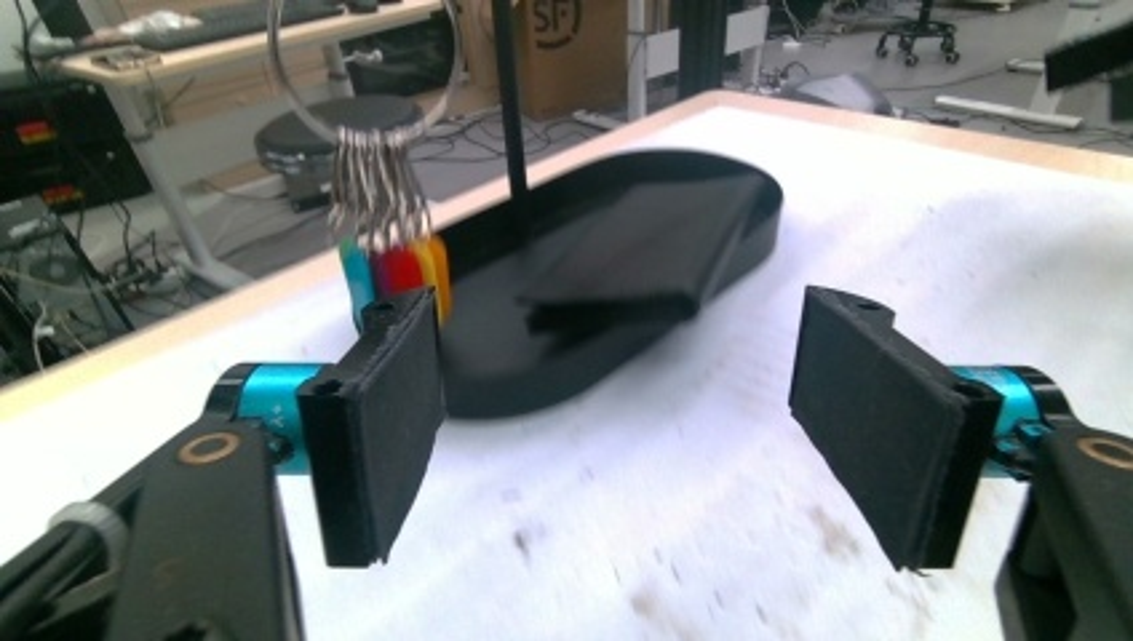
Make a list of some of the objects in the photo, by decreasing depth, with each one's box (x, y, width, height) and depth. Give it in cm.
1. office chair: [876, 0, 83, 67]; 305.2 cm
2. cardboard box: [457, 0, 40, 91]; 261.2 cm
3. cardboard box: [516, 0, 112, 120]; 250.0 cm
4. cardboard box: [158, 48, 168, 75]; 155.7 cm
5. wooden desk: [61, 0, 383, 288]; 146.5 cm
6. black round stool: [254, 96, 168, 115]; 100.8 cm
7. wooden desk: [0, 93, 1133, 548]; 23.2 cm

